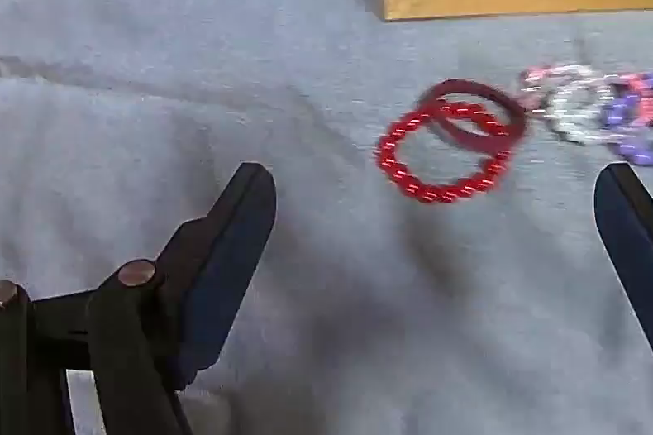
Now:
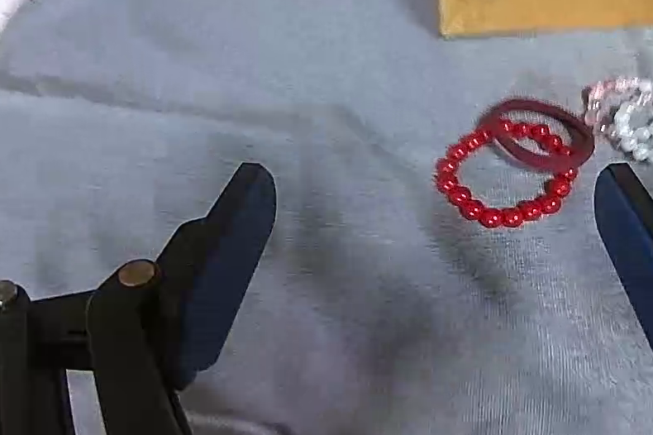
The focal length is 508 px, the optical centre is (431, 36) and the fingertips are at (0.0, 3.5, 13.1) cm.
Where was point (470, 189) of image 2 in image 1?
[408, 167]
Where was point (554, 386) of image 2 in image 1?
[490, 359]
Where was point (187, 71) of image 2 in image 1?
[140, 52]
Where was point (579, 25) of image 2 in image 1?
[521, 11]
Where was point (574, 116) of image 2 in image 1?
[511, 98]
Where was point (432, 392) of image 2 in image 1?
[376, 364]
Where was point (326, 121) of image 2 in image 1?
[272, 100]
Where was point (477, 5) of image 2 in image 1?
out of view
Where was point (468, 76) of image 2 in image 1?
[409, 59]
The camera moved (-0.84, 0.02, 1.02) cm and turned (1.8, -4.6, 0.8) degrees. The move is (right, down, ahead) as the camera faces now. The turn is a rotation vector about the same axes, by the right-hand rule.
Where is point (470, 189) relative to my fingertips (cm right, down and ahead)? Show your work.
Same point in image 1: (408, 167)
Lens distortion: too large to triangulate
Estimated depth: about 23.4 cm
Right of the camera: about 1.9 cm
Down from the camera: about 7.3 cm
Offset = (right, down, depth) - fingertips = (1.9, 7.3, 23.4) - (0.0, 3.5, 13.1) = (1.9, 3.8, 10.3) cm
Would the fingertips close on that exact spot? no
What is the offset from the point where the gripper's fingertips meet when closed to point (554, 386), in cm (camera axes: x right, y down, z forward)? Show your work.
Same point in image 1: (490, 359)
Lens distortion: too large to triangulate
Estimated depth: about 16.4 cm
Right of the camera: about 4.9 cm
Down from the camera: about 14.0 cm
Offset = (right, down, depth) - fingertips = (4.9, 14.0, 16.4) - (0.0, 3.5, 13.1) = (4.9, 10.5, 3.3) cm
Would the fingertips close on that exact spot? no
